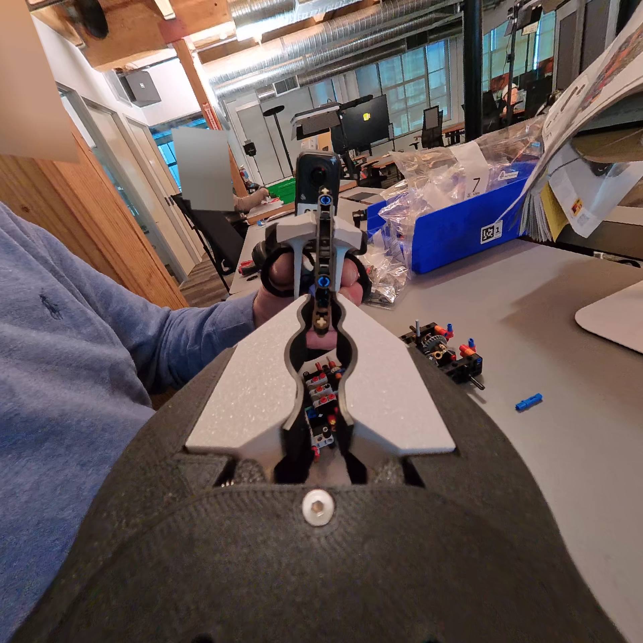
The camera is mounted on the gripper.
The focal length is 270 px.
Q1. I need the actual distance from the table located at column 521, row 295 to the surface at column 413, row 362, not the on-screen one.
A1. about 35.3 cm

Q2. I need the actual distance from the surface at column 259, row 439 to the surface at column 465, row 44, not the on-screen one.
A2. about 116.7 cm

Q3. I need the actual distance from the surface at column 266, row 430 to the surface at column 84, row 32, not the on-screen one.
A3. about 606.4 cm

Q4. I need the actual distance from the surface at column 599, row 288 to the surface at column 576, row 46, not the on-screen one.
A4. about 57.3 cm

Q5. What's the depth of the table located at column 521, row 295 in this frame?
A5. about 35.2 cm

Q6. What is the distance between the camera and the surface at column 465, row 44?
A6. about 77.3 cm

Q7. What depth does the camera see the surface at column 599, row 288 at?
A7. about 32.0 cm

